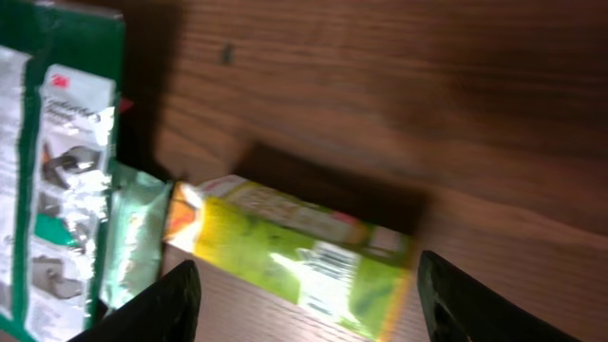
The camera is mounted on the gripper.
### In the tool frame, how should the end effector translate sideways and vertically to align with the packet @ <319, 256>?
0.9 cm right / 2.8 cm down

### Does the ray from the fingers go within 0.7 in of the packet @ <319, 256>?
no

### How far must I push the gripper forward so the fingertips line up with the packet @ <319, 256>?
4.5 cm

